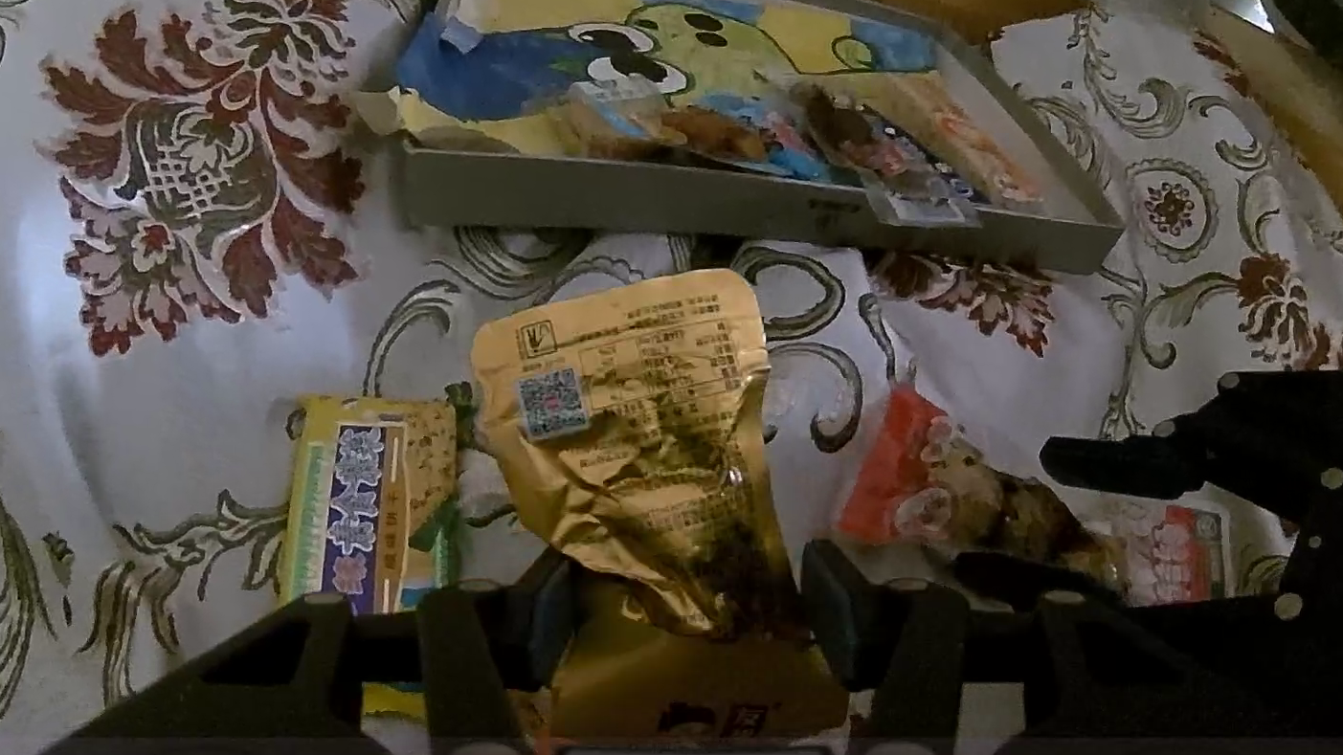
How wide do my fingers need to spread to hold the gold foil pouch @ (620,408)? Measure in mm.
53 millimetres, roughly.
